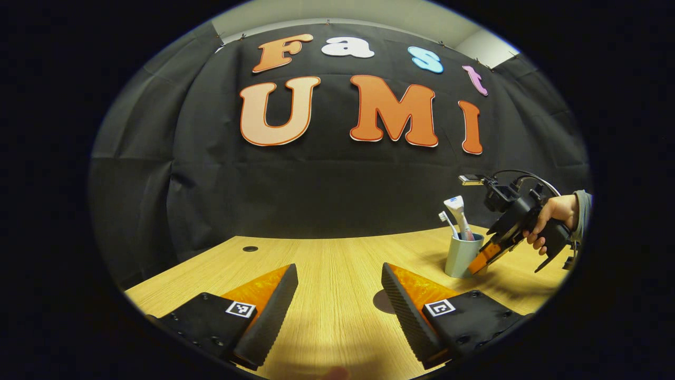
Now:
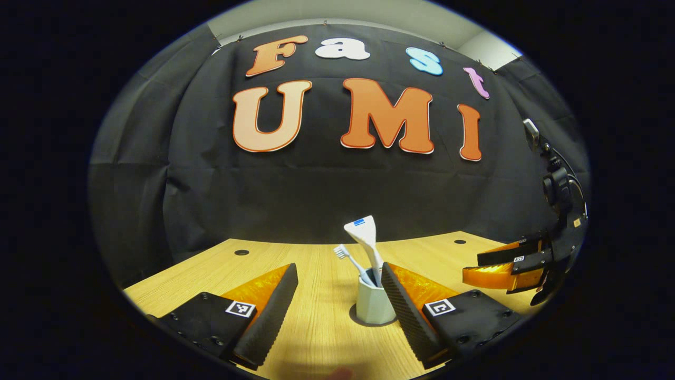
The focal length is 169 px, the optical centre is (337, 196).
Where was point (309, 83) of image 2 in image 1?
[317, 79]
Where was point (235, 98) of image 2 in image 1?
[243, 94]
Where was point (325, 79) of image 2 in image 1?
[332, 75]
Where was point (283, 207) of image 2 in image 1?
[293, 201]
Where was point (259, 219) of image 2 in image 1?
[267, 214]
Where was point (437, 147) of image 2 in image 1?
[441, 141]
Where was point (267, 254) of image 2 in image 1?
[276, 250]
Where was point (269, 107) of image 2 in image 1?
[278, 102]
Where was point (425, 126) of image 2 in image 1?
[429, 121]
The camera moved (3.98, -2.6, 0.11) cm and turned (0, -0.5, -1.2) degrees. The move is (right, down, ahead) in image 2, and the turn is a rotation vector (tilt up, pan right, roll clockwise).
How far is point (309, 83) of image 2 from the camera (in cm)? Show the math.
Same point in image 1: (317, 79)
Lens distortion: too large to triangulate
Estimated depth ≈ 47.3 cm
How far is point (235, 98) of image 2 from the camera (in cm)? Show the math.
Same point in image 1: (243, 94)
Lens distortion: too large to triangulate
Estimated depth ≈ 45.9 cm
